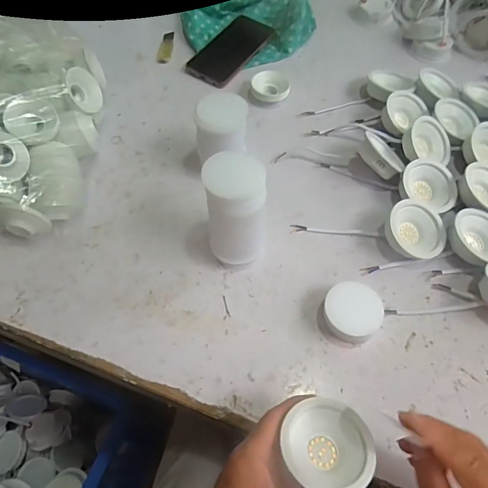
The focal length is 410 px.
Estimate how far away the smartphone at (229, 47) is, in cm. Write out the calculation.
Edge pixels: (257, 21), (200, 79)
True size across the line of sight ~ 13.5 cm
Size in pixels = sqrt((257 - 200)**2 + (79 - 21)**2) = 81 px
Distance from the camera = focal length * true size / size in pixels = 410 * 13.5 / 81 = 68.3 cm
